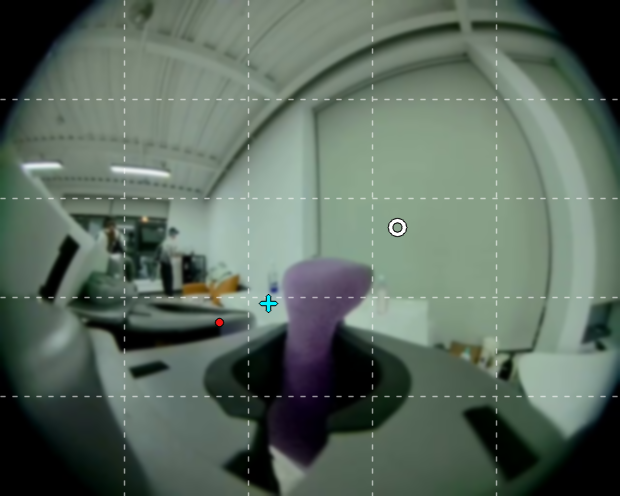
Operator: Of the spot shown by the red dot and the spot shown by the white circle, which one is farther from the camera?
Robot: The spot shown by the white circle is farther.
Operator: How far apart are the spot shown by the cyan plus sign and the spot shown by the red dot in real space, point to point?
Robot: Best guess: 73.5cm.
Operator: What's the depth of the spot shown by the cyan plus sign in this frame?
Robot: It's roughly 75.5cm from the lens.
